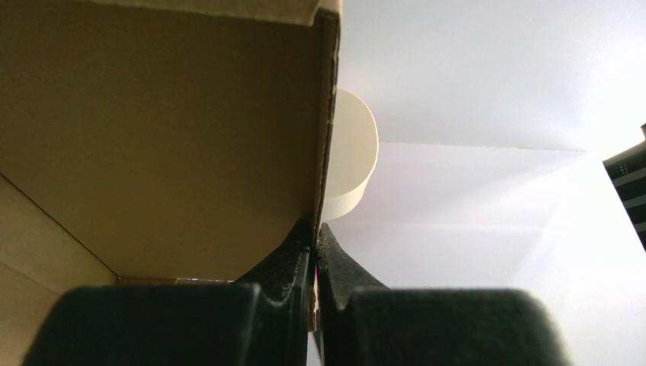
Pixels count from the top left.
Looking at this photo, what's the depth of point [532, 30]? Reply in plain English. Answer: About 53.1cm.
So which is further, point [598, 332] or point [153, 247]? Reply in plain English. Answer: That would be point [598, 332].
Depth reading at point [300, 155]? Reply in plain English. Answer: Depth: 11.8cm.
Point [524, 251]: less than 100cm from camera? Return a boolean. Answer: true
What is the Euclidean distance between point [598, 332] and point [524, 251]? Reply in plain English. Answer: That's roughly 21.4cm.
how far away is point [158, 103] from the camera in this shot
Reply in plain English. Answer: Somewhere near 10.4cm.
